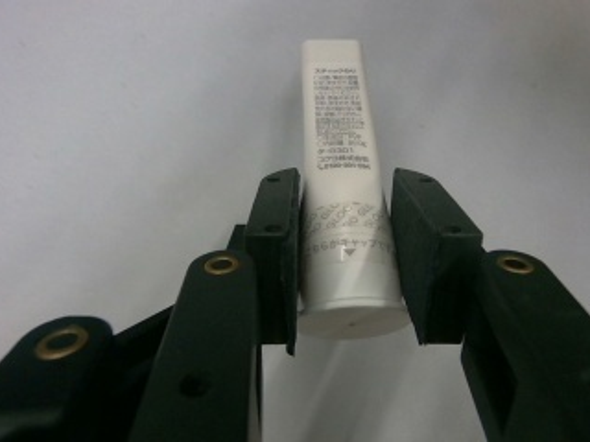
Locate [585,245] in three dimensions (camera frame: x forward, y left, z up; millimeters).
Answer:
(137, -104, -9)

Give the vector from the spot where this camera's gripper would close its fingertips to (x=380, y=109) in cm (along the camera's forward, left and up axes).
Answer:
(5.0, -1.8, 4.7)

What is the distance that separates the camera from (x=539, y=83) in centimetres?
16.9

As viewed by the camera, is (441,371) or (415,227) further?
(441,371)

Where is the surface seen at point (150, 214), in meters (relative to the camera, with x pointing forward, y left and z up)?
(0.140, 0.049, 0.002)

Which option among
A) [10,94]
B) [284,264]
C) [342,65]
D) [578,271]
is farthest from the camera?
[10,94]

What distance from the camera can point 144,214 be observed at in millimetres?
140

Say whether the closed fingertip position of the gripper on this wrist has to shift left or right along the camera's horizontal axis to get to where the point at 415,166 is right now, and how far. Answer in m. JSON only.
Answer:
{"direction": "right", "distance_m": 0.029}

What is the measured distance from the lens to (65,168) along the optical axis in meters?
0.148

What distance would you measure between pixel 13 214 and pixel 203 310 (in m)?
0.113

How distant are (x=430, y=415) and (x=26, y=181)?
6.07 inches

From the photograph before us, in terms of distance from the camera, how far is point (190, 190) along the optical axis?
5.69 inches

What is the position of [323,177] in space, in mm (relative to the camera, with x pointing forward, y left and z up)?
(89, -6, 10)

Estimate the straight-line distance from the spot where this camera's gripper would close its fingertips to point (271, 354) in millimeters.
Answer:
46

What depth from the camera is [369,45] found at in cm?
17.7

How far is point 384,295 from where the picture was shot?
0.255 feet

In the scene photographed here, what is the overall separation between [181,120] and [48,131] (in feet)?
0.159

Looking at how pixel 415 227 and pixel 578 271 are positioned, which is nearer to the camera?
pixel 415 227

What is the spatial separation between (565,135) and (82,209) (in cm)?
18.7

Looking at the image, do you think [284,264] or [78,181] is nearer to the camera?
[284,264]

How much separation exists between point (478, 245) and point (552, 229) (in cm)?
9.4

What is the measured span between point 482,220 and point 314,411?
0.285 ft

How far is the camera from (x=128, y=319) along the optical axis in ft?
0.411

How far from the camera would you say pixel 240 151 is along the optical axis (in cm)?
15.2

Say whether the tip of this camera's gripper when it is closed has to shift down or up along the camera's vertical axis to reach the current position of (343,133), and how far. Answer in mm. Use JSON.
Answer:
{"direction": "up", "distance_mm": 23}

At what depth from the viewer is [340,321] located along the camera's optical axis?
83mm

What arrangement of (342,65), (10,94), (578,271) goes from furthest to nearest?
(10,94) > (578,271) > (342,65)
